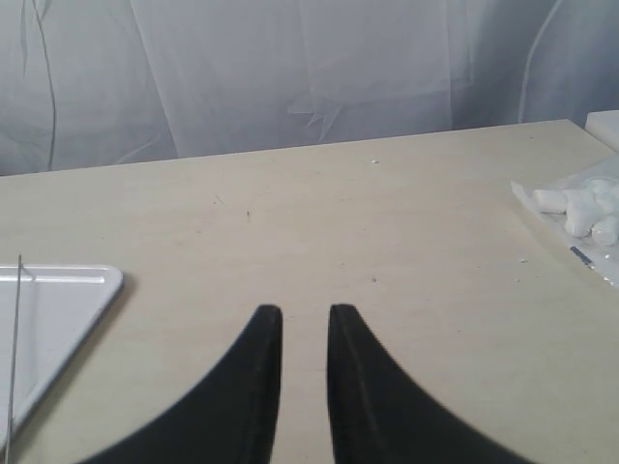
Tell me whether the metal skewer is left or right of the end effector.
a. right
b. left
b.
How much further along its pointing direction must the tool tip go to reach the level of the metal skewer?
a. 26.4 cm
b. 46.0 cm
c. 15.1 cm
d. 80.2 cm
a.
